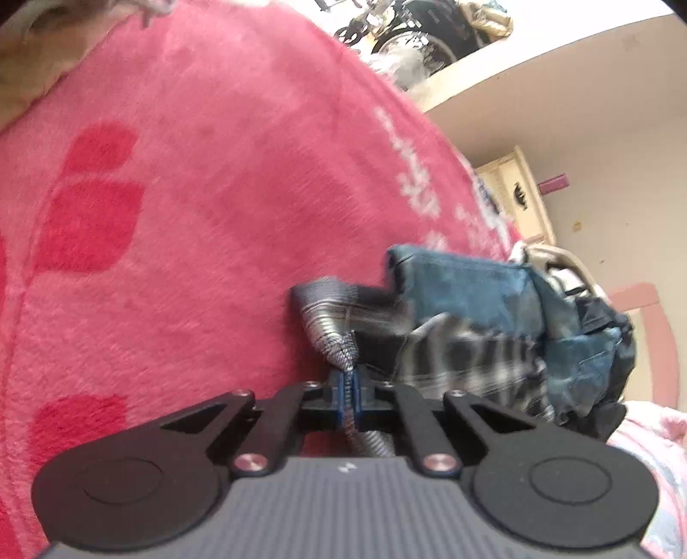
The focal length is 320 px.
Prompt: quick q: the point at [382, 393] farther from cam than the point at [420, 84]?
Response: No.

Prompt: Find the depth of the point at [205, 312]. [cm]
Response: 12.5 cm.

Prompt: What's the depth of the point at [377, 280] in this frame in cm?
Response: 21.4 cm.

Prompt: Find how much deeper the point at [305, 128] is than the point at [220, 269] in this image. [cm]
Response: 6.7 cm.

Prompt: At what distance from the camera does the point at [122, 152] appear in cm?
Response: 10.8 cm.

